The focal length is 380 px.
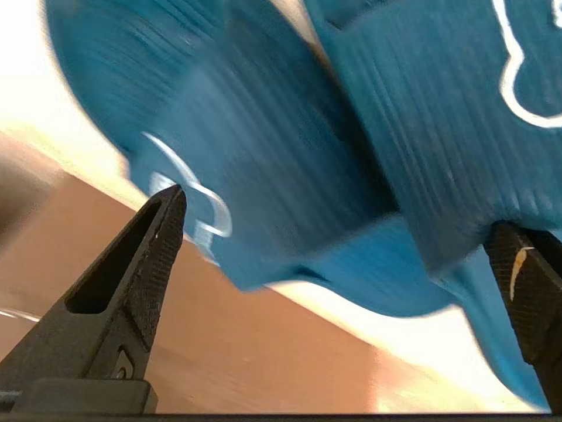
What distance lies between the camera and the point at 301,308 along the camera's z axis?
1.151 feet

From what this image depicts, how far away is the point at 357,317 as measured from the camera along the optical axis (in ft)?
1.134

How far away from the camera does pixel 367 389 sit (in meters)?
0.356

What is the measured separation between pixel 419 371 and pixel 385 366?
3.8cm

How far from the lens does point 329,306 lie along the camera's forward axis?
34.3cm

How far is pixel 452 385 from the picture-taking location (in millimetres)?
408

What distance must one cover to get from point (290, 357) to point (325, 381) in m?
0.042

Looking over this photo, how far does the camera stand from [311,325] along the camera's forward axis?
1.145 feet

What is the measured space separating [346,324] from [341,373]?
4.5 centimetres

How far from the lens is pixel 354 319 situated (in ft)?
1.144

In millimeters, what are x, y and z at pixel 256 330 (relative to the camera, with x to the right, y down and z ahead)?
(-21, 102, 321)

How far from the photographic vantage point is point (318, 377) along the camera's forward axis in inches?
13.11

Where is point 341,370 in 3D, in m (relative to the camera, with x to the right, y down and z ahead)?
(0.057, 0.149, 0.348)
